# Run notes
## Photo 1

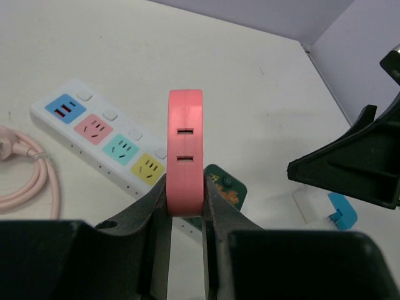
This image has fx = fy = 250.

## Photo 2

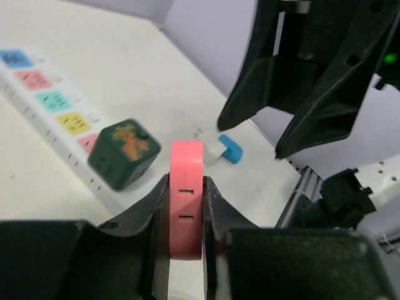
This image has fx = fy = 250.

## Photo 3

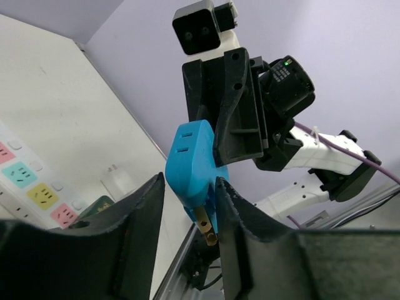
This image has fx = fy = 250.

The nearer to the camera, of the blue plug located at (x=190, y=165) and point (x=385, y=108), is the blue plug located at (x=190, y=165).
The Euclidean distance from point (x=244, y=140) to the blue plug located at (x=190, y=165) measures 4 inches.
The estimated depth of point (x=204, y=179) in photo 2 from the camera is 5 inches.
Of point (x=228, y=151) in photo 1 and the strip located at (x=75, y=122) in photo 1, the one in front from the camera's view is the strip located at (x=75, y=122) in photo 1.
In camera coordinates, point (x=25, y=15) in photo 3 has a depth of 25 inches.
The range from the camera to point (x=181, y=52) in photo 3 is 32 inches.
